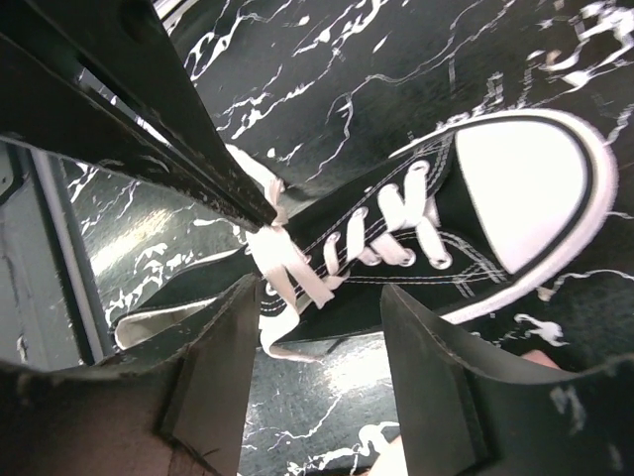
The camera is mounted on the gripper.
<question>In this picture, how far from the camera is point column 281, row 58?</question>
<answer>10.3in</answer>
<question>Let me check the distance from point column 584, row 358 to point column 454, row 114.</question>
<answer>5.5in</answer>
<question>Say the depth of point column 606, row 205.</question>
<answer>6.1in</answer>
<question>Let me know the depth of point column 517, row 293.</question>
<answer>6.9in</answer>
<question>Say how far point column 281, row 58 is from point column 530, row 210.</question>
<answer>7.5in</answer>
